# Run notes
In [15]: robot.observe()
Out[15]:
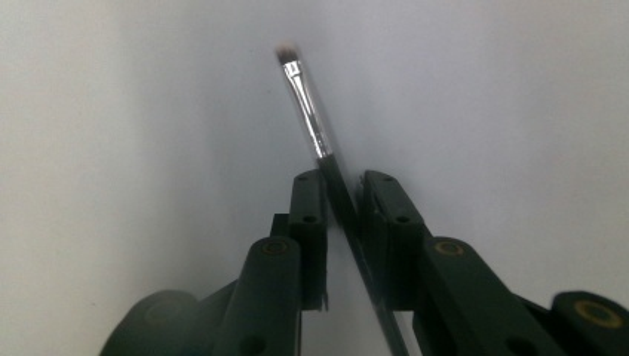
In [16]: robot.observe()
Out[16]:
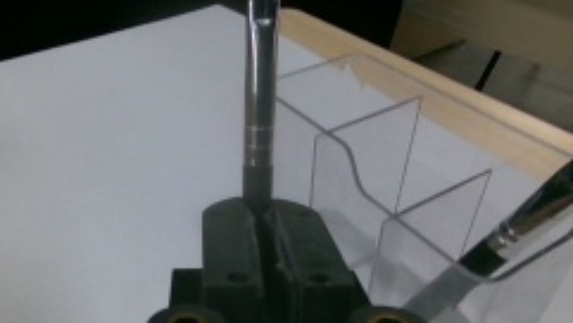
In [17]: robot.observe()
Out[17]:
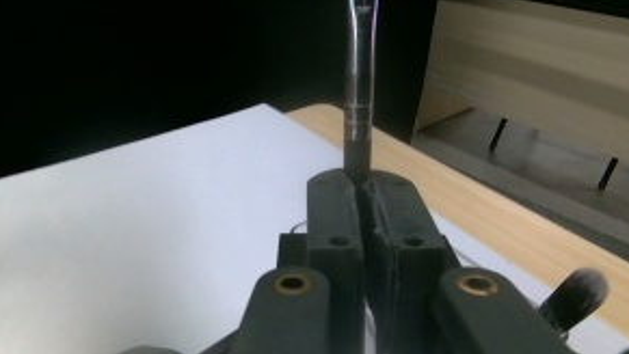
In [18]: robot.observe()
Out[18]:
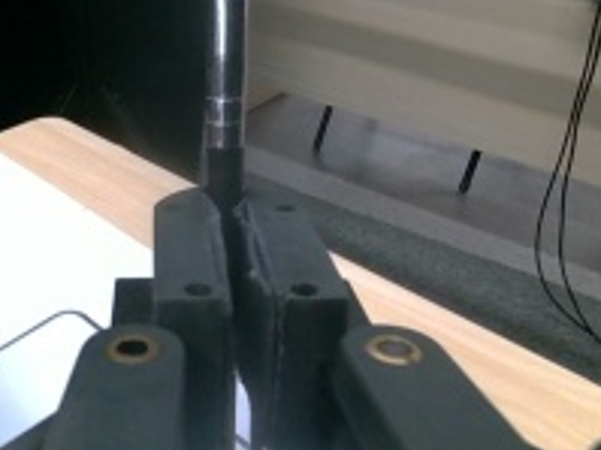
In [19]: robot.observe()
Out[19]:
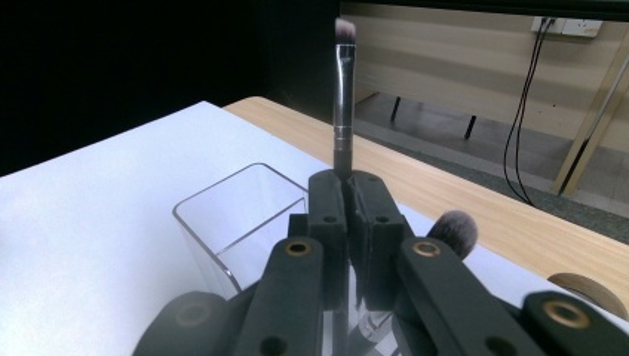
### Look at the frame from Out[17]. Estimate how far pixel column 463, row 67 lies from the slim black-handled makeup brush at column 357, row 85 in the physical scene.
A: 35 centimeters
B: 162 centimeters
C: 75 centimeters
B

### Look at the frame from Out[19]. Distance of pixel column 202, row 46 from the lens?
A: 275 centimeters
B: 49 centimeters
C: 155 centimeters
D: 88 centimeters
D

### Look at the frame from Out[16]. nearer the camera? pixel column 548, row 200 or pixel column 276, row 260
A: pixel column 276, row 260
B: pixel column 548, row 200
A

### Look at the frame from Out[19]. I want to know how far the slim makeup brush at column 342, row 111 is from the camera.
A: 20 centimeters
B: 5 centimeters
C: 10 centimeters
C

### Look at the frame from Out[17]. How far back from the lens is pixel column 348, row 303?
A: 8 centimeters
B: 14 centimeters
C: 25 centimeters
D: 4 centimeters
A

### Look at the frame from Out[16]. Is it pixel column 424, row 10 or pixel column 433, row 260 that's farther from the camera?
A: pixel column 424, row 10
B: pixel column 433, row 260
A

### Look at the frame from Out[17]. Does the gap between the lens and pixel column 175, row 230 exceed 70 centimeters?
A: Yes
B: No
B

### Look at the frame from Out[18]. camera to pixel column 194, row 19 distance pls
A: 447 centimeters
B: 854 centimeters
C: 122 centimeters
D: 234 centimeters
C

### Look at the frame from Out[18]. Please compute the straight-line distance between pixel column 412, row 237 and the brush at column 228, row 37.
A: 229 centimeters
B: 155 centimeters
B

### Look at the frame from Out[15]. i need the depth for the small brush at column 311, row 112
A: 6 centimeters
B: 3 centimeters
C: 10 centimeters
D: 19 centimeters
C

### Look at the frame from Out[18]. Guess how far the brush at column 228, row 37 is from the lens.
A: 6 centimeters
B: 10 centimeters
B

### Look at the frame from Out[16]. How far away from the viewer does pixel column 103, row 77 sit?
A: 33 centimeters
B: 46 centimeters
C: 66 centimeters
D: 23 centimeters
B

